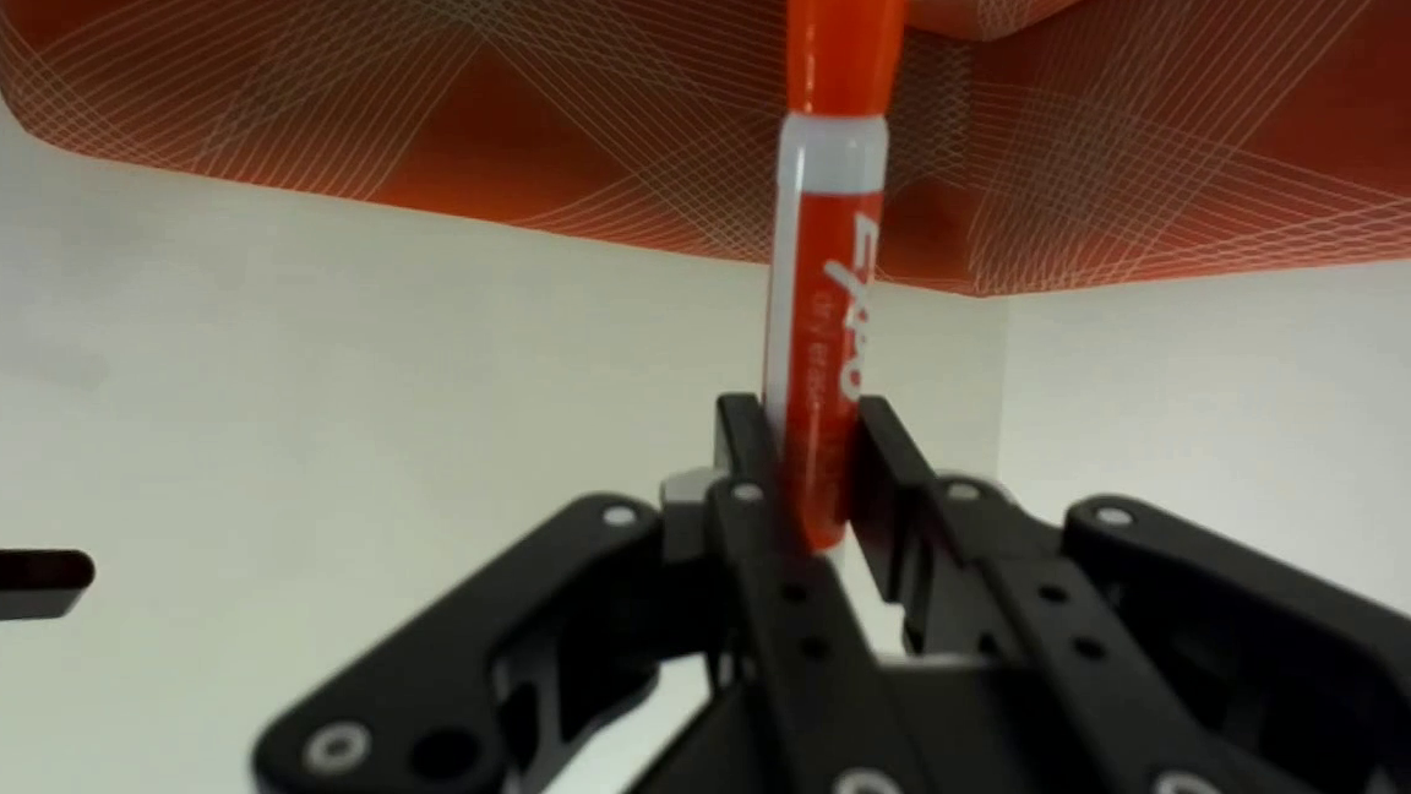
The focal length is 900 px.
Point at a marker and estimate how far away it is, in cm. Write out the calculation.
Position in the image: (833, 256)
Edges: (776, 226), (879, 232)
Span in the image = √((879 − 776)² + (232 − 226)²) = 103 px
True span ≈ 1.6 cm
Distance = focal length × true span / span in the image = 900 × 1.6 / 103 = 14.0 cm
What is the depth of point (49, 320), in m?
1.017
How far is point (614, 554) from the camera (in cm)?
11.2
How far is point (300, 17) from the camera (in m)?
0.953
